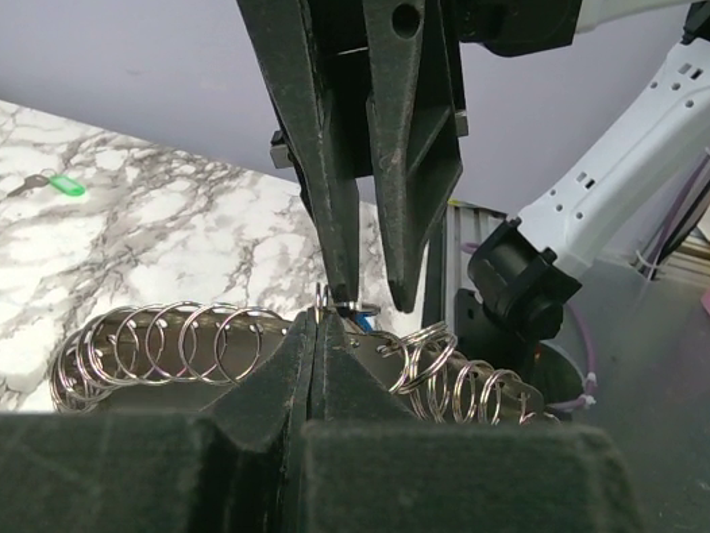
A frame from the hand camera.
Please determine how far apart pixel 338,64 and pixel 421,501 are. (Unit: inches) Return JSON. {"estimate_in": 6.5}
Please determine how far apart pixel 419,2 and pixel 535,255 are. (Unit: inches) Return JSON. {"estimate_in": 13.3}
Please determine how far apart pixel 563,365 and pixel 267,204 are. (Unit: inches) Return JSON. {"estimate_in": 15.9}
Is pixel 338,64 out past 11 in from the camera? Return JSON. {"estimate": false}
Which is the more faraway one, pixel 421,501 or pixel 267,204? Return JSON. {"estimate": "pixel 267,204"}
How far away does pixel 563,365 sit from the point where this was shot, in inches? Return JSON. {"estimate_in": 22.7}
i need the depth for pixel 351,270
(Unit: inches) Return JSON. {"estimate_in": 5.9}
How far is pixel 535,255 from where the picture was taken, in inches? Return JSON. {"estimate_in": 17.6}
